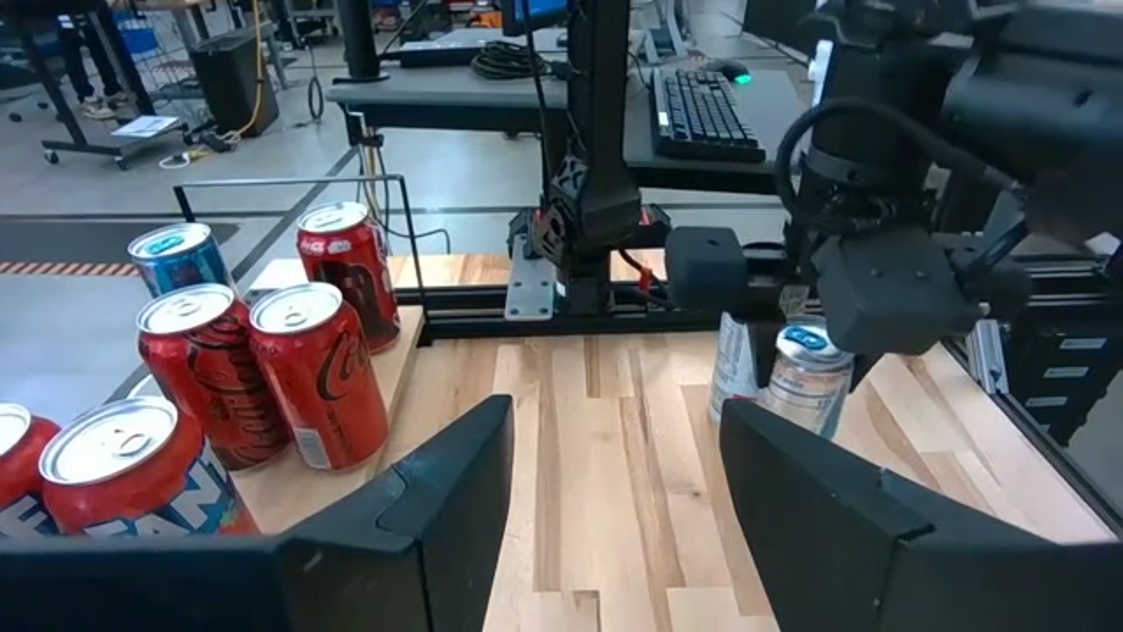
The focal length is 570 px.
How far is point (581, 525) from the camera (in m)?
0.410
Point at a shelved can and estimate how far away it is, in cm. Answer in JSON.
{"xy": [178, 257], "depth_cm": 39.0}
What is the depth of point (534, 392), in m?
0.528
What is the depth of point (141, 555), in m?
0.034
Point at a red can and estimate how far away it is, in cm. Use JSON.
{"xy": [309, 344], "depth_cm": 33.4}
